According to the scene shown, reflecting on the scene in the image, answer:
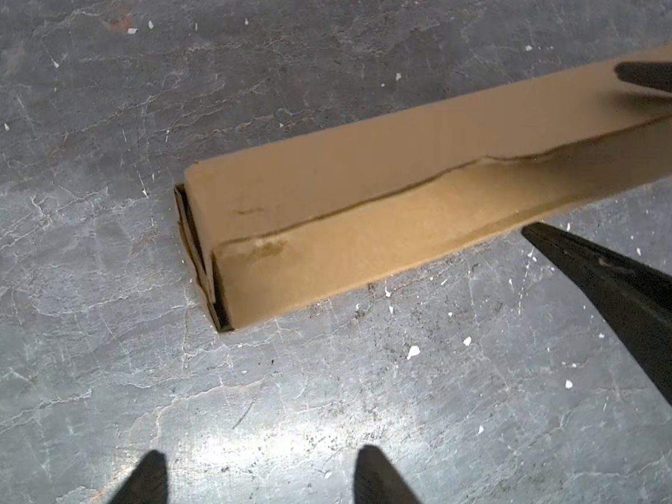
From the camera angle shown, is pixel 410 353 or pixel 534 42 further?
pixel 534 42

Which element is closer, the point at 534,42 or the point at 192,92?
the point at 192,92

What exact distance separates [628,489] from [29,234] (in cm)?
56.0

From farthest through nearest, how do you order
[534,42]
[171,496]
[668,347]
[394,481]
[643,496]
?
[643,496]
[534,42]
[171,496]
[668,347]
[394,481]

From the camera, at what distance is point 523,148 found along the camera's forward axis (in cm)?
14.1

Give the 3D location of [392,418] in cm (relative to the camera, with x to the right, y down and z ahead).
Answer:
(4.2, 12.7, 33.2)

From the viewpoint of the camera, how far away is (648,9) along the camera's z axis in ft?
1.50

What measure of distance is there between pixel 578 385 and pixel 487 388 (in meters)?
0.10

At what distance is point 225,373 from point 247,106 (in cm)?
19.1

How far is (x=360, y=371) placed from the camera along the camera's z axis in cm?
32.3

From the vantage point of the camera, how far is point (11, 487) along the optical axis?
22.3 centimetres

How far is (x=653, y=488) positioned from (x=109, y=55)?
602 millimetres

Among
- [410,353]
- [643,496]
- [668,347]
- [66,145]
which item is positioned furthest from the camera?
[643,496]

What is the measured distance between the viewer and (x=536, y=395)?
388 mm

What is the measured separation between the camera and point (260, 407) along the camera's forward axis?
0.29 meters

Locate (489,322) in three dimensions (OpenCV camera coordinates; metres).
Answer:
(0.128, 0.057, 0.371)

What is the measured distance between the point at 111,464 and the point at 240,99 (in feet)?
0.88

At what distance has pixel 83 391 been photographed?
0.24 meters

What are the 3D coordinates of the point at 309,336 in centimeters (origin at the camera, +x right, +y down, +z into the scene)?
(-2.4, 6.2, 30.7)

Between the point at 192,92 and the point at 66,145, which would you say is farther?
the point at 192,92

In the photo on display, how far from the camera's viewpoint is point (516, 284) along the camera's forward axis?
384 mm

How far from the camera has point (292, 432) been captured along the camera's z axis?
29.9 cm

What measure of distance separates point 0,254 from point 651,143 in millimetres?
343
